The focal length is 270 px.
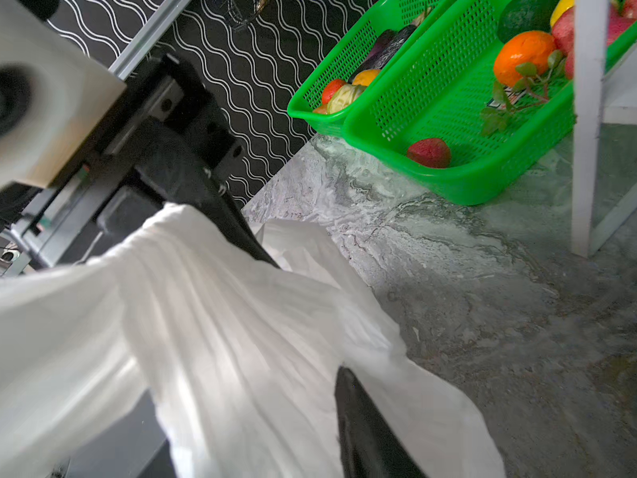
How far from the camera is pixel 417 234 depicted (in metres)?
0.389

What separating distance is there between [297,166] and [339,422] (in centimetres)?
62.4

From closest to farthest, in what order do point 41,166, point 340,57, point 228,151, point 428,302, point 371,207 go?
point 41,166, point 228,151, point 428,302, point 371,207, point 340,57

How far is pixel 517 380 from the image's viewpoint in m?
0.264

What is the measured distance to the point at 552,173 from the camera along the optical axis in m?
0.342

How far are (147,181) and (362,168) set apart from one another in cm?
46.6

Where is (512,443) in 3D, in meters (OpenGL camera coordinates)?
(0.152, -0.154, -0.245)

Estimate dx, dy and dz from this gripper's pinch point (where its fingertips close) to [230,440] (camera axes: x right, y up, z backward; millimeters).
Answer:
(-12, -10, 14)

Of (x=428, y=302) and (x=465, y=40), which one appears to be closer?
(x=428, y=302)

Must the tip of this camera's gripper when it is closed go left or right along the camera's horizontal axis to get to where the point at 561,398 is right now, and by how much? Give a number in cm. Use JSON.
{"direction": "right", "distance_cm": 20.4}

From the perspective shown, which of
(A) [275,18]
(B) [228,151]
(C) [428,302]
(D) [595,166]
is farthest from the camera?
(A) [275,18]

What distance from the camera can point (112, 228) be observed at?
9.3 centimetres

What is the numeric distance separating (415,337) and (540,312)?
0.112m

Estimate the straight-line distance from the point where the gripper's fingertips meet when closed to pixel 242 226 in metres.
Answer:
0.061

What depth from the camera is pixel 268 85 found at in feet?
2.133

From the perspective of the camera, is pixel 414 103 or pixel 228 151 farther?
pixel 414 103

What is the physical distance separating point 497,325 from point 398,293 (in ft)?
0.327

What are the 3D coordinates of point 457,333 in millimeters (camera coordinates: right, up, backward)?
(140, -91, -305)

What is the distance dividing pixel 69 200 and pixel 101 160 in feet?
0.065

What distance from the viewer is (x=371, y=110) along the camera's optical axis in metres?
0.465

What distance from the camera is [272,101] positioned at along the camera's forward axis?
2.205 ft

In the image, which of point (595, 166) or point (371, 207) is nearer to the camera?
point (595, 166)

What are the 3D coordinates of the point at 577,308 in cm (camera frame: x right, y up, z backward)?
(22.0, -5.6, -27.0)

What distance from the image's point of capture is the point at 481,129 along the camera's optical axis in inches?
16.26

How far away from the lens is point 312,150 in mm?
664

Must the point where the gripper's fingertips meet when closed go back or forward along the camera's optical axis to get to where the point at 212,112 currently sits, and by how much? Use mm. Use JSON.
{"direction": "forward", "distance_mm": 39}

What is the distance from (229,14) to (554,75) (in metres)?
0.576
